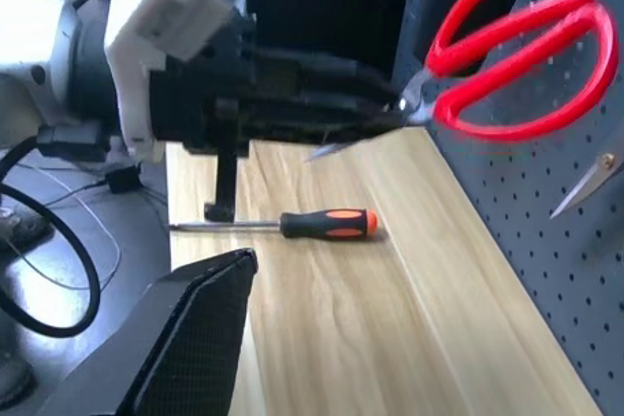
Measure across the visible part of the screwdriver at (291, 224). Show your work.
Physical span ≈ 16.9 cm
Opposite edges: (175, 224), (378, 224)
Span in the image = 378 − 175 = 203 px
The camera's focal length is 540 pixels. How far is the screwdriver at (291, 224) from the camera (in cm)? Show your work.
Distance = focal length × physical span / span in the image = 540 × 16.9 / 203 = 45.0 cm
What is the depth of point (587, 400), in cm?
39.5
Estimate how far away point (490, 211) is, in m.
0.51
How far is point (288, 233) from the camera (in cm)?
45.8
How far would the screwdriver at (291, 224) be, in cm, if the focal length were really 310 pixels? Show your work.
Distance = focal length × physical span / span in the image = 310 × 16.9 / 203 = 25.8 cm
